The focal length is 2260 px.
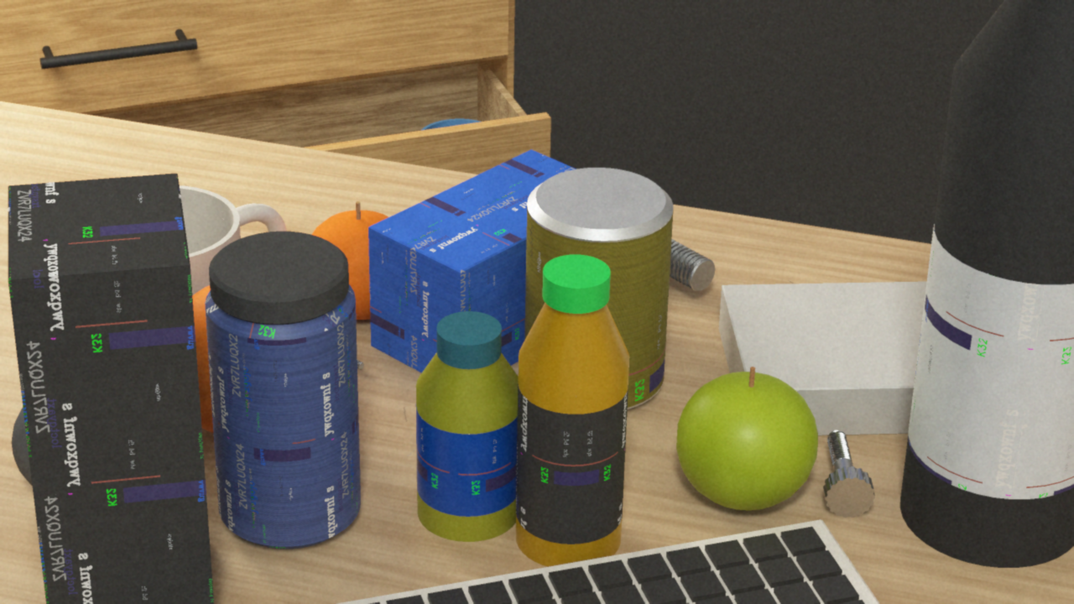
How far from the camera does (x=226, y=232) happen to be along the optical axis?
120.8 centimetres

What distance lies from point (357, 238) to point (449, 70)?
3.849 ft

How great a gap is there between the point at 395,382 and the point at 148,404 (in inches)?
10.62

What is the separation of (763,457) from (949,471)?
0.086 meters

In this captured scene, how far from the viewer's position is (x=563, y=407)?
1.012 meters

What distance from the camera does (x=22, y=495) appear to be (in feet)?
3.614

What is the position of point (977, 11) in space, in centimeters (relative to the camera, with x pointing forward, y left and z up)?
(320.3, -62.4, 41.2)

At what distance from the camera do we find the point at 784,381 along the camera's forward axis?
1.148 metres

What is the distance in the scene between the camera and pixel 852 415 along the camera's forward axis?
45.37 inches

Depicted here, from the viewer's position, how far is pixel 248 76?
2.219m

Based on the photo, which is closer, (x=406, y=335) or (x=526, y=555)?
(x=526, y=555)

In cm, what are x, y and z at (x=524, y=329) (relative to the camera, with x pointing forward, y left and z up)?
(120.6, 0.6, -1.5)

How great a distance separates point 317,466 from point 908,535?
0.285 meters

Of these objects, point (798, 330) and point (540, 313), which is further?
point (798, 330)

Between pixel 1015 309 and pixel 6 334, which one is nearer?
pixel 1015 309

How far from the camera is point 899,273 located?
1303 mm

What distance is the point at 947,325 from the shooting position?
1022 mm
